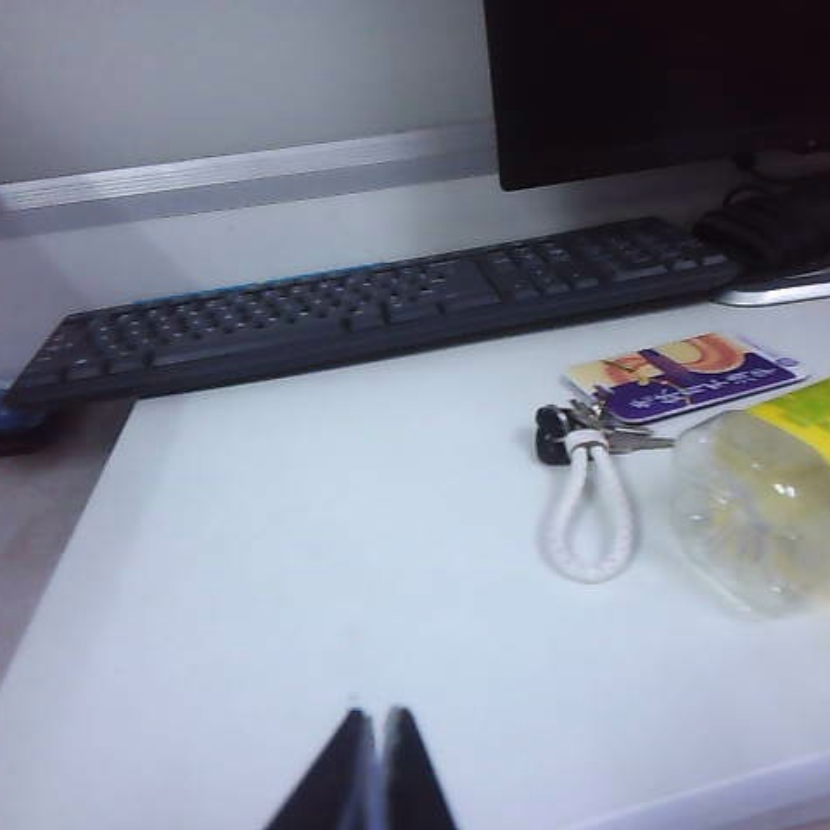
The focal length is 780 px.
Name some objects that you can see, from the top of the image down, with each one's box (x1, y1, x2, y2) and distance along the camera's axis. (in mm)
- black keyboard: [5, 218, 737, 406], 472 mm
- purple card: [567, 334, 806, 424], 398 mm
- keys with white strap: [536, 399, 673, 583], 341 mm

